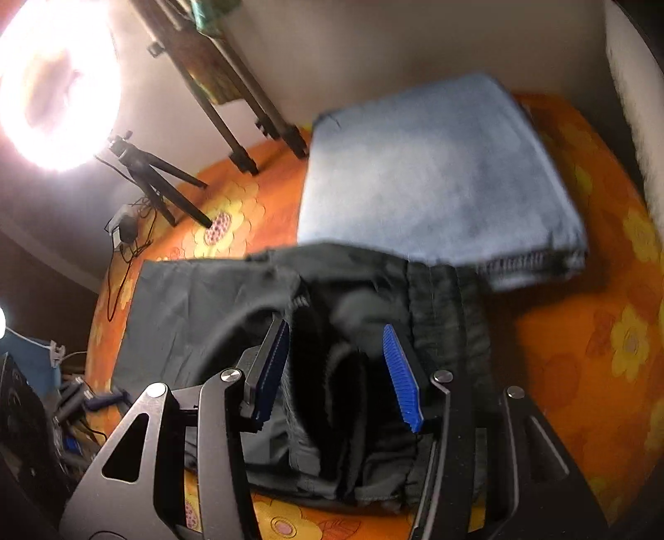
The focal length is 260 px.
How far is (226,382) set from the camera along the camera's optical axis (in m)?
0.070

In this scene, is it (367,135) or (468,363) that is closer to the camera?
(468,363)

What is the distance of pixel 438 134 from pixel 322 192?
132mm

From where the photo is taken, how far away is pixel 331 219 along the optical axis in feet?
0.756

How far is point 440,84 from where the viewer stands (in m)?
0.225

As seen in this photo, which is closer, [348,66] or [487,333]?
[487,333]

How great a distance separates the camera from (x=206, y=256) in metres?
0.323

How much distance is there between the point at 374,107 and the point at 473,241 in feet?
0.669

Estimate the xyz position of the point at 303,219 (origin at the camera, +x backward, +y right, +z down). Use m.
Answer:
(-0.249, -0.029, -0.042)

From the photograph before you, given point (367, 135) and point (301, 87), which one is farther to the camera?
point (301, 87)

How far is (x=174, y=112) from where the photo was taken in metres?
0.323

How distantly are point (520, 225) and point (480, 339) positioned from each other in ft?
0.311

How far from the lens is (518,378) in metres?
0.139

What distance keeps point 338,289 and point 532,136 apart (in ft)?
0.726

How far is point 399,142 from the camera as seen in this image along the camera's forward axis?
0.760 feet

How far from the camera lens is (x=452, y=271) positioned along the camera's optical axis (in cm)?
14.1

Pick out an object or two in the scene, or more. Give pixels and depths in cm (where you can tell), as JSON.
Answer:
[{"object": "small tripod", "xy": [157, 178], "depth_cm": 28.4}, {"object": "bright ring light", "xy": [53, 83]}, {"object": "folded light-blue cloth", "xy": [435, 178], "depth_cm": 19.9}]

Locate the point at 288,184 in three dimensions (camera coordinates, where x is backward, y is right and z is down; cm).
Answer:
(-31.8, -5.7, -10.1)
